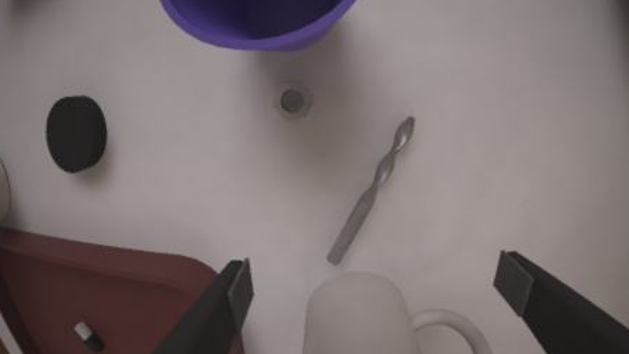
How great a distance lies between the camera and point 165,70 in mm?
165

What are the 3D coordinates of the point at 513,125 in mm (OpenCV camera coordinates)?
(124, -34, 164)

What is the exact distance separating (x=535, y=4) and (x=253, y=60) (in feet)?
0.602

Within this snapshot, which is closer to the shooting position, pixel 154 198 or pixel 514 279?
pixel 514 279

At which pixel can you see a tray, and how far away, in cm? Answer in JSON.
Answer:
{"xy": [107, 312], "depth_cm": 21.4}

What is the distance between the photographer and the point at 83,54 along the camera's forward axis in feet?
0.532

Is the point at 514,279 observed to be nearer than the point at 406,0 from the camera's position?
Yes

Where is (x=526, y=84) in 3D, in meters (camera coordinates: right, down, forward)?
(0.132, -0.060, 0.157)

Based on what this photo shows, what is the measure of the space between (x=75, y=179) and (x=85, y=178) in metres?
0.012

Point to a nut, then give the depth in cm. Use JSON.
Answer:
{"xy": [279, 101], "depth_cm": 15.8}

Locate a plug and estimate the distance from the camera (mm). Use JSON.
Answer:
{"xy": [90, 339], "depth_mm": 212}

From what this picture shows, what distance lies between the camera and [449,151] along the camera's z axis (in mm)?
171

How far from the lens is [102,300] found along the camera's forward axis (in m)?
0.210

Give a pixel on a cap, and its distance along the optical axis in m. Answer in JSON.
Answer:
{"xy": [75, 132], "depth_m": 0.161}

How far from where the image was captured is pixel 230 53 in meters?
0.162

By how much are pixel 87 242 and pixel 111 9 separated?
176 mm

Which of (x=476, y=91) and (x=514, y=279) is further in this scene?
(x=476, y=91)

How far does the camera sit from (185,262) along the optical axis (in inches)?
7.45

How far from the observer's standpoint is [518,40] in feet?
0.493

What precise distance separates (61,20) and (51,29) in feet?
0.041

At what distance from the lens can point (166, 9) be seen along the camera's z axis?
82 millimetres
